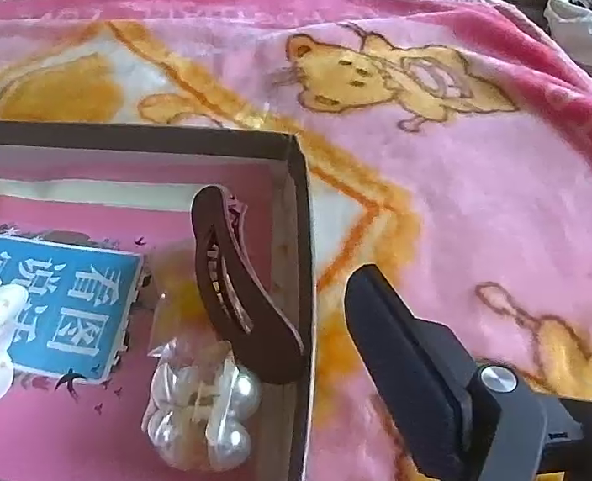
Question: Camera-to-spot at (427, 127) range (inches)? Format: JSON
Answer: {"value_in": 15.3}

Question: Is the spot at (412, 348) or the spot at (521, 29) the nearer one? Format: JSON
Answer: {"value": "spot at (412, 348)"}

Question: Is the spot at (224, 109) more in the foreground than the spot at (309, 340)? Format: JSON
Answer: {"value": false}

Question: Estimate the real-world distance between the spot at (427, 127) and the spot at (556, 99). Measure in inches. Format: JSON
Answer: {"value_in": 5.2}

Question: Where along the depth axis is the spot at (556, 99), counting from the camera (inches)? Format: JSON
Answer: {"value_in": 15.8}

Question: From the spot at (309, 340), how far is the spot at (521, 29) (inches)? Format: JSON
Answer: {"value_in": 21.2}

